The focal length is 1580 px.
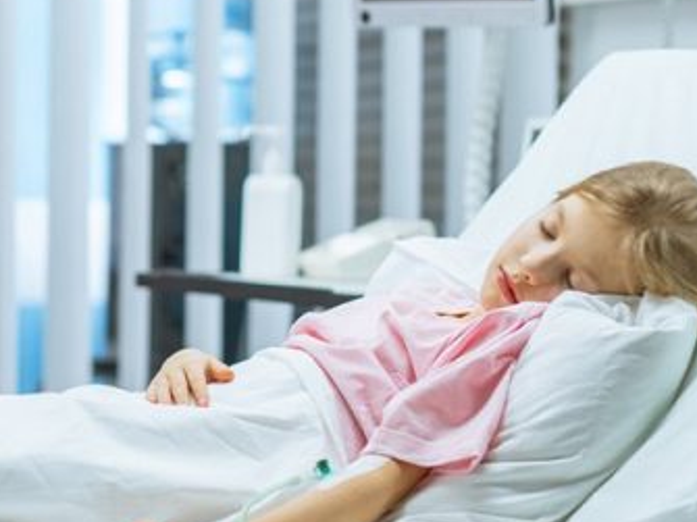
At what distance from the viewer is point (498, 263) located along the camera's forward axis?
165 cm

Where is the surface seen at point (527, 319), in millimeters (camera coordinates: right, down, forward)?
(171, 56, 1540)

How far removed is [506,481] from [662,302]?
9.7 inches

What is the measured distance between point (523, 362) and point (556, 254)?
0.51 feet

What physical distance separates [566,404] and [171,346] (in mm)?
1452

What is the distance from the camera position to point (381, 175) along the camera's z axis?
2.90 m

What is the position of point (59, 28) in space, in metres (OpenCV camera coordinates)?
(-0.48, -0.39, 2.61)

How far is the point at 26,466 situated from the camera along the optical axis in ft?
4.51

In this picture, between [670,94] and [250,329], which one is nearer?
[670,94]

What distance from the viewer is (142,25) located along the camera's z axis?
2.65m

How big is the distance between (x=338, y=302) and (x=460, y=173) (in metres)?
0.80

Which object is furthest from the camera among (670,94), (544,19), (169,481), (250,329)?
(250,329)

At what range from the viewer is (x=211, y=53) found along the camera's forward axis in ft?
8.89

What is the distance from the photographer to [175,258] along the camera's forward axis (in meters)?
2.74

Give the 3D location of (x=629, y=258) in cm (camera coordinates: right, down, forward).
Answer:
(27, 0, 156)

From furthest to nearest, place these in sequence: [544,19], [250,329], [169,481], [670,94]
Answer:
[250,329], [544,19], [670,94], [169,481]

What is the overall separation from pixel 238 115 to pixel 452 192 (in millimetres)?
416

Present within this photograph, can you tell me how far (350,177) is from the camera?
9.33ft

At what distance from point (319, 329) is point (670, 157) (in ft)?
1.43

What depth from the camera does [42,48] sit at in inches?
105

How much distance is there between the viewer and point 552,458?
143 centimetres

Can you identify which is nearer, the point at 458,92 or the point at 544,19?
the point at 544,19

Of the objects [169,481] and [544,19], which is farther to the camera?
[544,19]
